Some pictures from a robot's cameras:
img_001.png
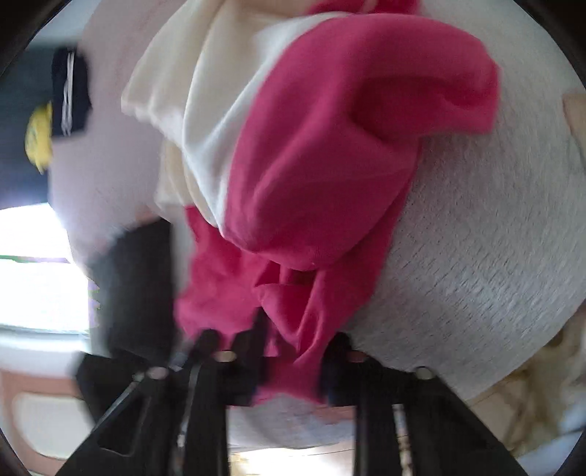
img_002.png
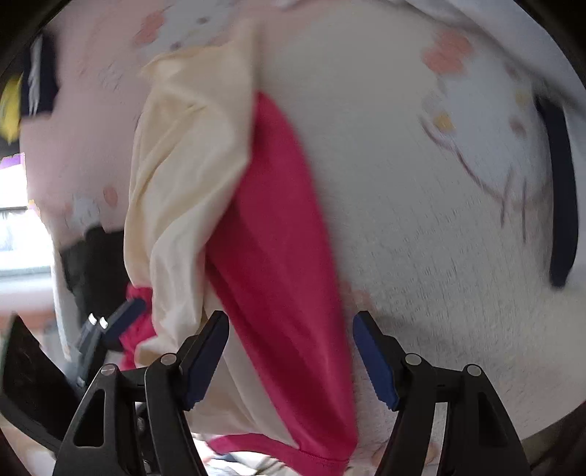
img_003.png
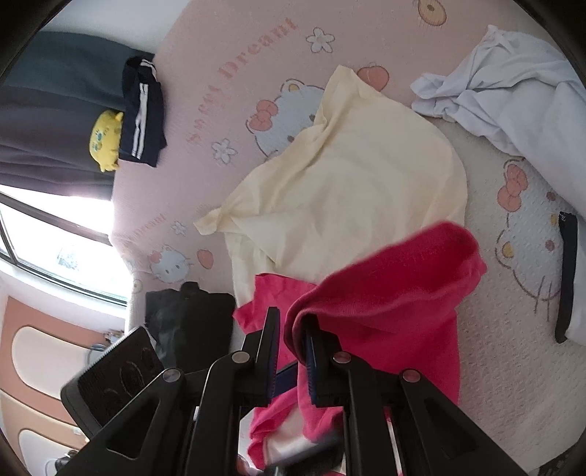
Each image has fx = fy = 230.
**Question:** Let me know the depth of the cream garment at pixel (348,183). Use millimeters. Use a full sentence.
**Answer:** The cream garment at pixel (348,183) lies at roughly 298 millimetres from the camera.

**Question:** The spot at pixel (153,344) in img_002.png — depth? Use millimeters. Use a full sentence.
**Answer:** The spot at pixel (153,344) in img_002.png appears at a camera distance of 181 millimetres.

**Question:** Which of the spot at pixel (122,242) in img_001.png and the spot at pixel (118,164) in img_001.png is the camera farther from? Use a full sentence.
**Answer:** Out of the spot at pixel (122,242) in img_001.png and the spot at pixel (118,164) in img_001.png, the one further from the camera is the spot at pixel (118,164) in img_001.png.

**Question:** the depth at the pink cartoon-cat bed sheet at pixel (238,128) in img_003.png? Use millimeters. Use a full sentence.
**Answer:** From where the picture was taken, the pink cartoon-cat bed sheet at pixel (238,128) in img_003.png is about 397 millimetres away.

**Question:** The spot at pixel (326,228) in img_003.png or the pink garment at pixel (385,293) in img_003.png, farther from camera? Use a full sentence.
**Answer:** Comparing how far the spot at pixel (326,228) in img_003.png and the pink garment at pixel (385,293) in img_003.png are from the camera, the farther is the spot at pixel (326,228) in img_003.png.

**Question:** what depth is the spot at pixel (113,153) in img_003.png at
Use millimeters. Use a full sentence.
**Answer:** Relative to the camera, the spot at pixel (113,153) in img_003.png sits at a depth of 423 millimetres.

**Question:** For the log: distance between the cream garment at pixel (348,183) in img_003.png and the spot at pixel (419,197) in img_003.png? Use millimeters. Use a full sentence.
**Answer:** The straight-line distance between the cream garment at pixel (348,183) in img_003.png and the spot at pixel (419,197) in img_003.png is 114 millimetres.

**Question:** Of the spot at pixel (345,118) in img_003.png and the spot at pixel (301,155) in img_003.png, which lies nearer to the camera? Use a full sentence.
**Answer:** Of the two, the spot at pixel (345,118) in img_003.png and the spot at pixel (301,155) in img_003.png, the one nearest the camera is the spot at pixel (345,118) in img_003.png.

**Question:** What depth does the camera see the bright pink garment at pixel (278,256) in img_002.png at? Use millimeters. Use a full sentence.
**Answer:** The estimated depth of the bright pink garment at pixel (278,256) in img_002.png from the camera is 140 millimetres.

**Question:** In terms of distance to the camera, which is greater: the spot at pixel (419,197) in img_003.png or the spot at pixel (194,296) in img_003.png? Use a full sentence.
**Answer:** Of the pair the spot at pixel (419,197) in img_003.png and the spot at pixel (194,296) in img_003.png, the one farther out is the spot at pixel (194,296) in img_003.png.

